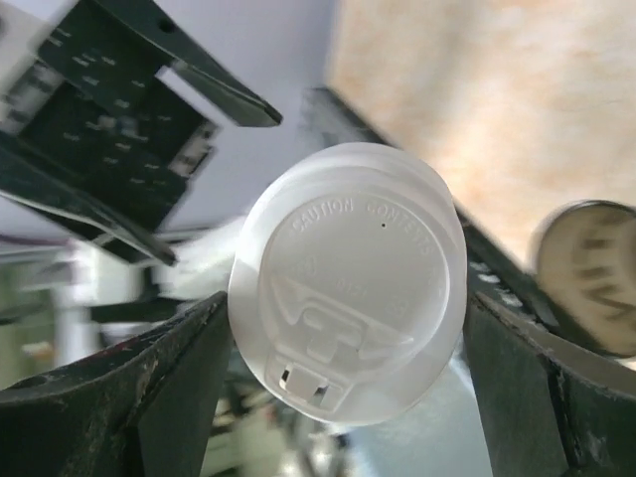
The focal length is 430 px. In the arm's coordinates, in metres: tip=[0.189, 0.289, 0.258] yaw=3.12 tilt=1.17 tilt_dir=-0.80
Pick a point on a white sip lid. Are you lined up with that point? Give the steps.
White sip lid: pixel (346, 287)
Going straight down, the gripper lands at: (348, 300)
Offset right in the image: about 0.013 m
Offset up in the image: about 0.009 m
Image right, in the arm's axes = (cos(yaw), sin(yaw)) = (cos(3.12), sin(3.12)) = (-1.000, 0.022)
Image up, in the arm's axes = (-sin(yaw), cos(yaw)) = (-0.022, -1.000)
Move = offset right * image right + offset up * image up = 0.013 * (-1.000, 0.022) + 0.009 * (-0.022, -1.000) = (-0.013, -0.009) m
Target = tip + move = (0.189, 0.289) + (-0.013, -0.009) = (0.176, 0.280) m
Distance to move = sqrt((-0.013)^2 + (-0.009)^2) = 0.016 m
Lined up (within 0.02 m)? 0.016 < 0.02, so yes
